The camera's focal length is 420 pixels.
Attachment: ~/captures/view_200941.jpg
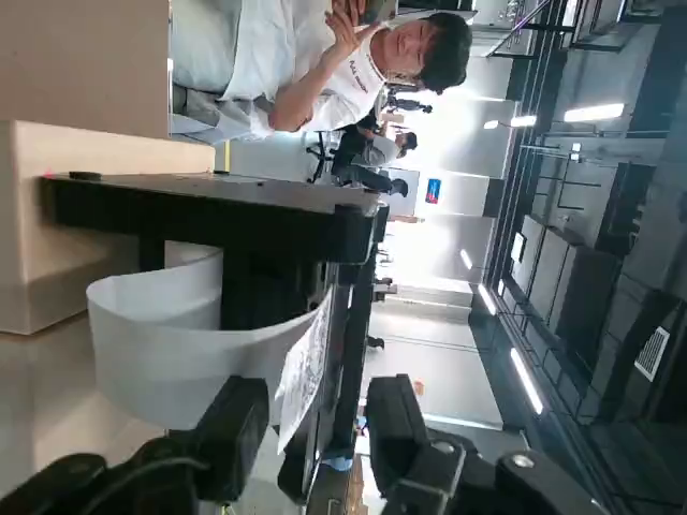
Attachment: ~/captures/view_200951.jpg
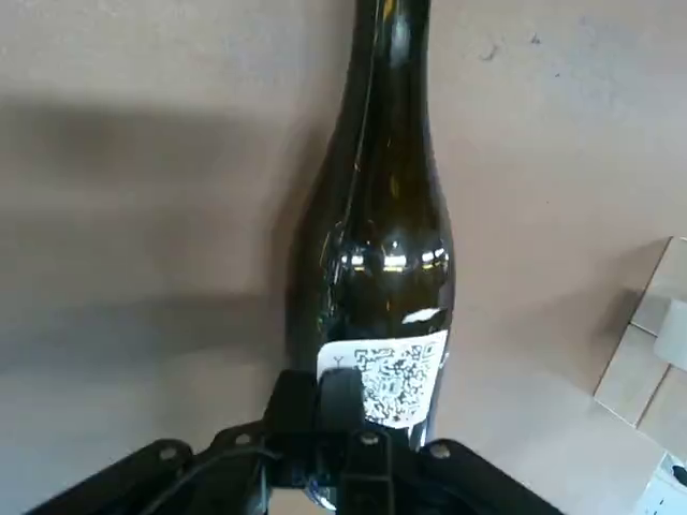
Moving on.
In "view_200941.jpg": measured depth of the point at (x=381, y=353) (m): 6.28
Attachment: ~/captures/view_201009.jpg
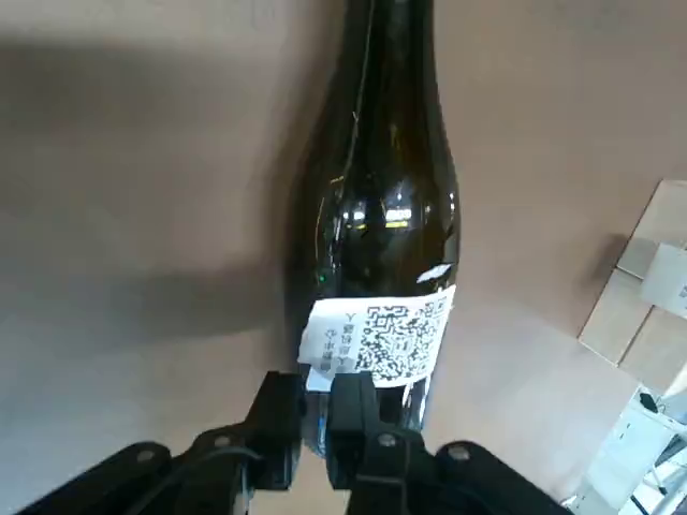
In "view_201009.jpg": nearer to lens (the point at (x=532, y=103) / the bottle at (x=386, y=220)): bottle at (x=386, y=220)
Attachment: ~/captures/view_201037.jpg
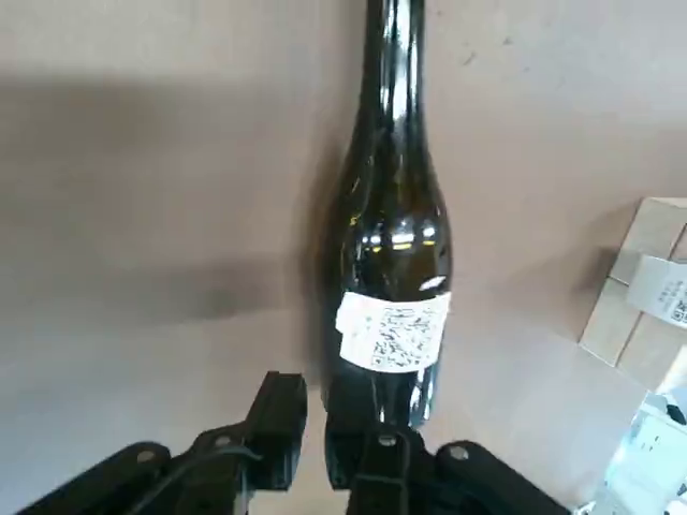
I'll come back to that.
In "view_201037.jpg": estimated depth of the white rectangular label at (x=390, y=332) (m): 0.24
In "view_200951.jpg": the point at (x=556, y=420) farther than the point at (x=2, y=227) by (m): 0.28
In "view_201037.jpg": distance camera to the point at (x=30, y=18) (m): 0.17
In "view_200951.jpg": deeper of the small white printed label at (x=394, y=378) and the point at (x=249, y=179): point at (x=249, y=179)
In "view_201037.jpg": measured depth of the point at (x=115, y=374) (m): 0.26
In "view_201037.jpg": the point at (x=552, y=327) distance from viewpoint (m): 0.49
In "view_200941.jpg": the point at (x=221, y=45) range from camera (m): 0.92
